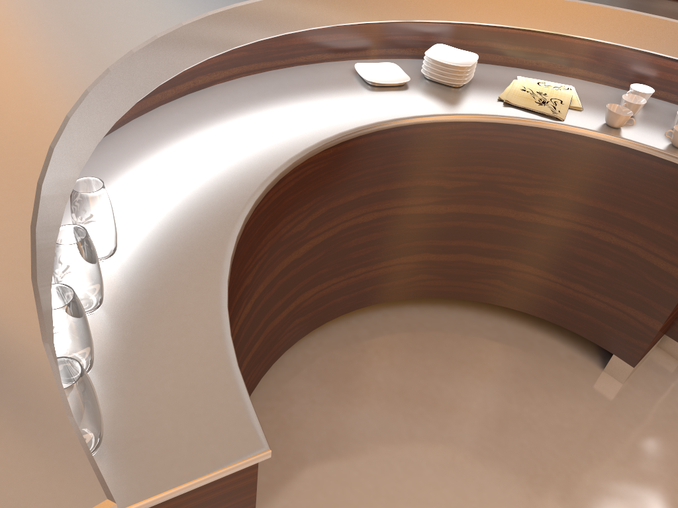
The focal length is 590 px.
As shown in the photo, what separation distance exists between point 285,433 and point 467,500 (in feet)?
1.79

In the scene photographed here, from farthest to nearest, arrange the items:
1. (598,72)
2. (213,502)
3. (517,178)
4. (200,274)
(598,72) → (517,178) → (200,274) → (213,502)

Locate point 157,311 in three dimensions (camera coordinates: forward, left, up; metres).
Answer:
(0.94, 0.29, -0.09)

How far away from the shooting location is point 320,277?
179cm

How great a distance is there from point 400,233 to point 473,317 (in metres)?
0.54

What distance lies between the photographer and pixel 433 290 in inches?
83.3

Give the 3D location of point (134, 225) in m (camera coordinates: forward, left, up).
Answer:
(1.10, 0.38, 0.05)

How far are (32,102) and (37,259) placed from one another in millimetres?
349

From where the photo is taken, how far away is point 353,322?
212 cm

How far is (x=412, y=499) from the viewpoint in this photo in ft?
5.32

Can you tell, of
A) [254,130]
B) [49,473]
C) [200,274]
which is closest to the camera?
[49,473]

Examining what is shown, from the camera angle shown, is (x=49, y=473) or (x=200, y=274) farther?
(x=200, y=274)

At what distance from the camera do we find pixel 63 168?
810 millimetres

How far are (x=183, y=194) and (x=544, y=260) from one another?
1.29m

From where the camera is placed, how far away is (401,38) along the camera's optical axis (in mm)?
1885

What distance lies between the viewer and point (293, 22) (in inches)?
57.5

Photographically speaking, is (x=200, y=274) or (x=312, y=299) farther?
(x=312, y=299)

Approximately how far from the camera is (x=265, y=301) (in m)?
1.56

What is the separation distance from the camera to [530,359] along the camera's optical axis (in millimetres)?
2082

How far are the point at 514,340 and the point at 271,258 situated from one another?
1090 millimetres

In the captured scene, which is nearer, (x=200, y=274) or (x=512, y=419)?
(x=200, y=274)

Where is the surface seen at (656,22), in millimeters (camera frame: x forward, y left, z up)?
(1660, -898, 656)

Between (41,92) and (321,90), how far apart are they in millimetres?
912
